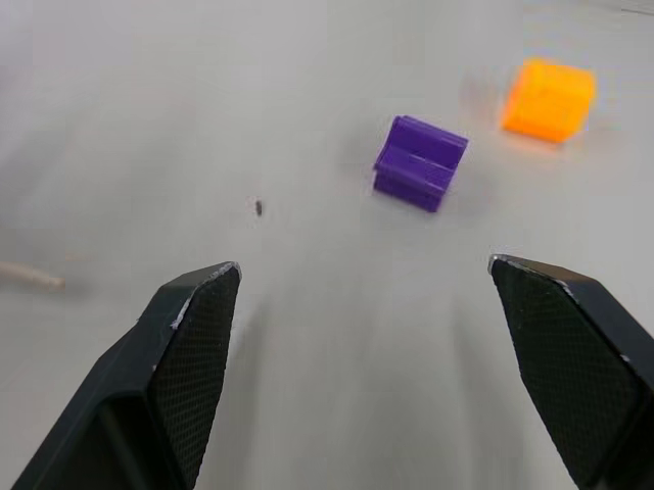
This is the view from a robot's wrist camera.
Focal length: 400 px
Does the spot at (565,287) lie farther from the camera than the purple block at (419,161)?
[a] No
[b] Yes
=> [a] No
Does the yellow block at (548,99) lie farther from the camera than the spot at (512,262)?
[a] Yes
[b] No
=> [a] Yes
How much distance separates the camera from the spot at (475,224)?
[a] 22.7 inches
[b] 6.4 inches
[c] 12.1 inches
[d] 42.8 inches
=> [b] 6.4 inches
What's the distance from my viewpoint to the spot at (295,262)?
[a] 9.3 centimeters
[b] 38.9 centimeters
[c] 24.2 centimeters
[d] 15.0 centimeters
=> [d] 15.0 centimeters
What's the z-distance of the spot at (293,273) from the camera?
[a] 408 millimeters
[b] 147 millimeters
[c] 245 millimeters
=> [b] 147 millimeters
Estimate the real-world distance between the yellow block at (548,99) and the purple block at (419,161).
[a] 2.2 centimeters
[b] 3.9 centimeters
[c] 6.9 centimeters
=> [c] 6.9 centimeters
